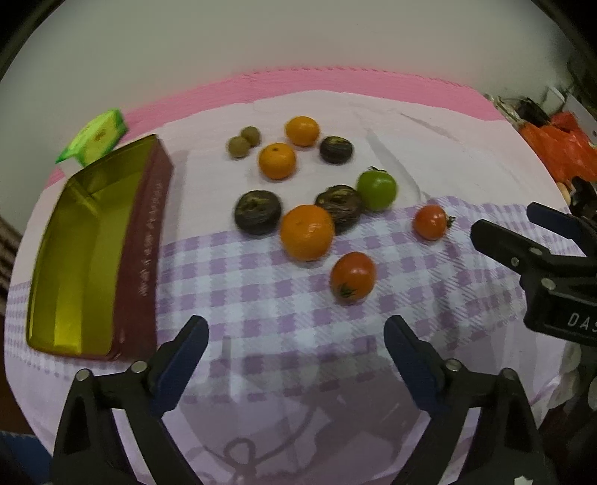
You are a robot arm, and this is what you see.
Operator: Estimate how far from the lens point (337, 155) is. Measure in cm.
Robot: 21.2 cm
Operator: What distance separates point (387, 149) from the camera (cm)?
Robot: 22.4 cm
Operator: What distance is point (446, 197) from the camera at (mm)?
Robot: 187 mm
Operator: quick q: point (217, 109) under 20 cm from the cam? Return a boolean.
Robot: False
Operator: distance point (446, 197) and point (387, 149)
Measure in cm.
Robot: 8.5 cm
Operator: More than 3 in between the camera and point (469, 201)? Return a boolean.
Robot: True
